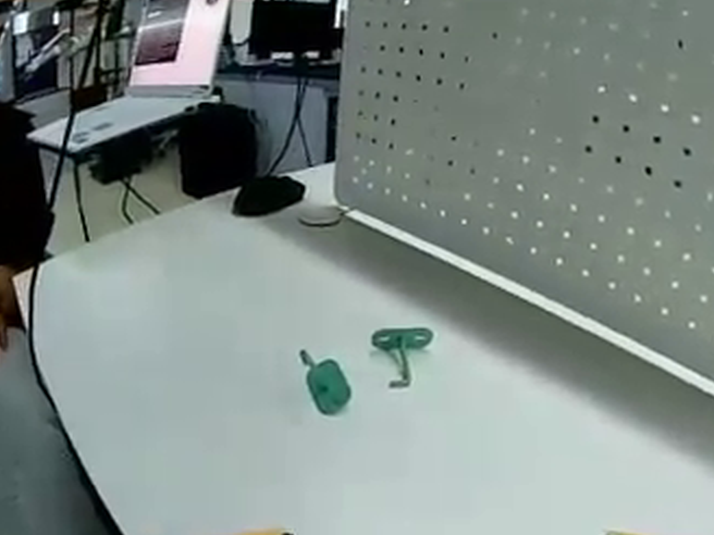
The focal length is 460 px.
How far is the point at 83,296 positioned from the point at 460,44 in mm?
425

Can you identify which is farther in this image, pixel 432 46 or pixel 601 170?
pixel 432 46

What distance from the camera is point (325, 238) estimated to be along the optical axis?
50.9cm

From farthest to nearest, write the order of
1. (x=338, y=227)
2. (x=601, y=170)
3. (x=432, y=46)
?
(x=338, y=227)
(x=432, y=46)
(x=601, y=170)

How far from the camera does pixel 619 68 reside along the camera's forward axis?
0.280 meters

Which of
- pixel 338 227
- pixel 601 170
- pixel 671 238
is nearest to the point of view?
pixel 671 238

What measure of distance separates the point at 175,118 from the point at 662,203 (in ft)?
2.107

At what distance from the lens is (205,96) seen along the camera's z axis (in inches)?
27.05

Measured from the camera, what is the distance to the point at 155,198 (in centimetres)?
275.7

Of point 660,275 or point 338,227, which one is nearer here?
point 660,275

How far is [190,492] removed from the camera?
22.7 cm

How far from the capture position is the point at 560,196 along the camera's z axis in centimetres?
35.2

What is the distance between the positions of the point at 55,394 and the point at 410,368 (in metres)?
0.275

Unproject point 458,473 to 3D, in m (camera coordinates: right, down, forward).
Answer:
(0.056, 0.118, 0.241)

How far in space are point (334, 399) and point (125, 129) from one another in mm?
533

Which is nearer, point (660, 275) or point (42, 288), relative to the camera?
point (660, 275)

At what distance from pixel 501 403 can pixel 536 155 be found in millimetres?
206

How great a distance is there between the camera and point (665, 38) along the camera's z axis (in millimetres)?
245

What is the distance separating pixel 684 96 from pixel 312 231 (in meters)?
0.398

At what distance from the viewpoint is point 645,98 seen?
0.894 ft

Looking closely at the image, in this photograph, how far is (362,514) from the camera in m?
0.218

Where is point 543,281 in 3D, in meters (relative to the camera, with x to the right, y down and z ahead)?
(0.166, 0.011, 0.389)

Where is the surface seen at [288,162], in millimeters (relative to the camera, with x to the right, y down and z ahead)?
(-386, -581, 2476)
